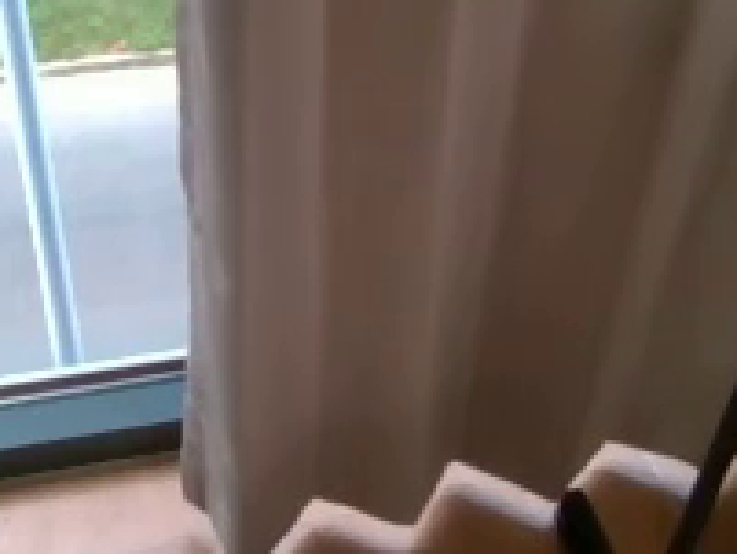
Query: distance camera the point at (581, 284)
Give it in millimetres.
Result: It's roughly 1258 millimetres from the lens.
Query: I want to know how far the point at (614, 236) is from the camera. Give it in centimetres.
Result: 121.2 centimetres, roughly.
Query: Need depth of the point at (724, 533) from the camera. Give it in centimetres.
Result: About 150.3 centimetres.
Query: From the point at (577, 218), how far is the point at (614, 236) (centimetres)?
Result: roughly 4.3 centimetres
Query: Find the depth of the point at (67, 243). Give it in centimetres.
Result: 142.2 centimetres, roughly.
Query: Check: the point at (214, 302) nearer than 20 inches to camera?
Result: no
